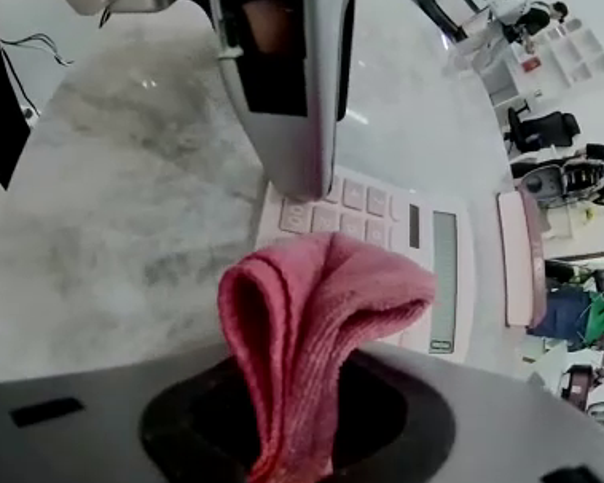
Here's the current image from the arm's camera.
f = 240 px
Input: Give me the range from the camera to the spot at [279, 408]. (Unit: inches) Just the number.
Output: 2.9
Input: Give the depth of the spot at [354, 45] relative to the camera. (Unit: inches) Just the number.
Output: 7.6
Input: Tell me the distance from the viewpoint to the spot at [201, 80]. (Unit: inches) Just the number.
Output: 4.7
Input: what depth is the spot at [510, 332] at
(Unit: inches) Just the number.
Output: 13.0
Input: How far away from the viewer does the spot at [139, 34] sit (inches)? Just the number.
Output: 3.9
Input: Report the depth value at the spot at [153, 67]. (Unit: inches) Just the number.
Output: 4.1
